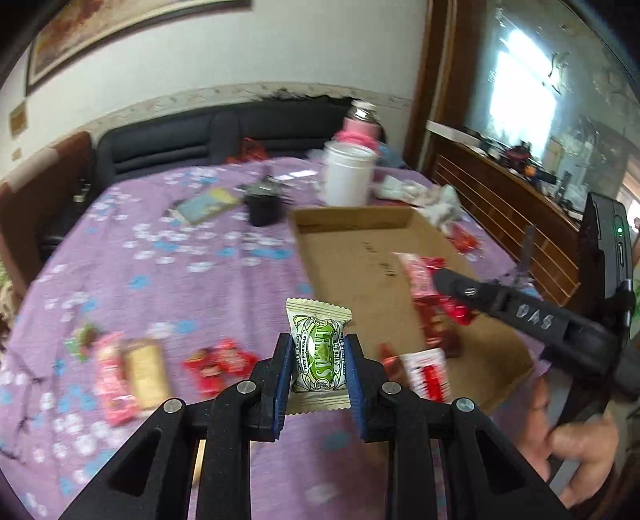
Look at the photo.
Input: Let me know whether the spot at pixel (282, 151) is farther from the camera than 70 centimetres.
Output: Yes.
Input: Let me know whether the spot at pixel (491, 271) is farther from the camera than 60 centimetres.
Output: No.
Input: Let me know whether the spot at pixel (479, 105) is farther from the camera than 60 centimetres.
Output: Yes.
Input: Let me know whether the spot at pixel (293, 444) is farther from the camera than 8 centimetres.
Output: Yes.
